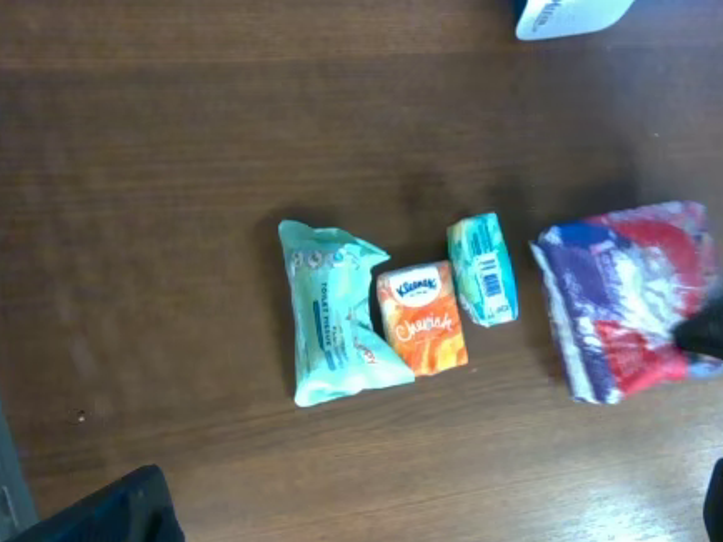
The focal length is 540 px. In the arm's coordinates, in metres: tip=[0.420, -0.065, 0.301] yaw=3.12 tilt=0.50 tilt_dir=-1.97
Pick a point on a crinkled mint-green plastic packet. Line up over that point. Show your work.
Crinkled mint-green plastic packet: pixel (350, 364)
Spot straight below the gripper: (360, 354)
Gap right in the picture ≈ -0.006 m
Gap up in the picture ≈ -0.007 m
Picture right, in the arm's axes = (cos(yaw), sin(yaw)) = (cos(3.12), sin(3.12)) = (-1.000, 0.022)
Picture up, in the arm's axes = (-sin(yaw), cos(yaw)) = (-0.022, -1.000)
Move = gap right × picture right + gap up × picture up = -0.006 × (-1.000, 0.022) + (-0.007) × (-0.022, -1.000) = (0.006, 0.007) m
Target = tip + move = (0.420, -0.065) + (0.006, 0.007) = (0.426, -0.058) m
Length of the move = √(0.006² + 0.007²) = 0.009 m
Lined up to begin with (within 0.02 m)? 0.009 < 0.02, so yes
